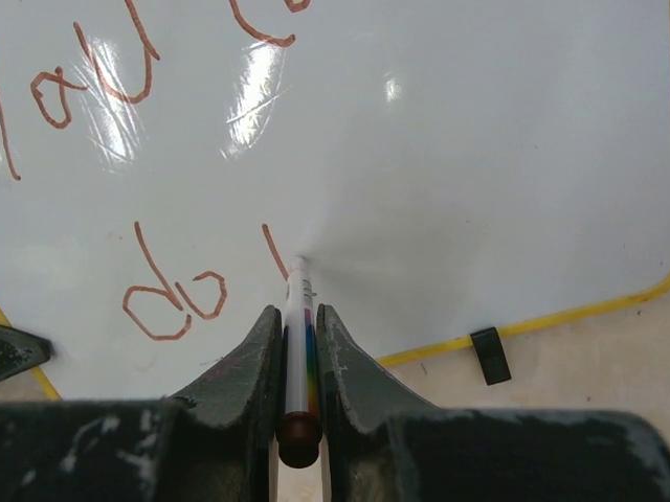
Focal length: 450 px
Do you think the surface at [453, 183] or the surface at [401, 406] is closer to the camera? surface at [401, 406]
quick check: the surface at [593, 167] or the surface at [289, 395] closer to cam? surface at [289, 395]
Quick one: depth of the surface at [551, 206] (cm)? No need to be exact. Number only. 21
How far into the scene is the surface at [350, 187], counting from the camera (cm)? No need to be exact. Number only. 21
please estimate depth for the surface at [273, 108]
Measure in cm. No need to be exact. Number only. 20
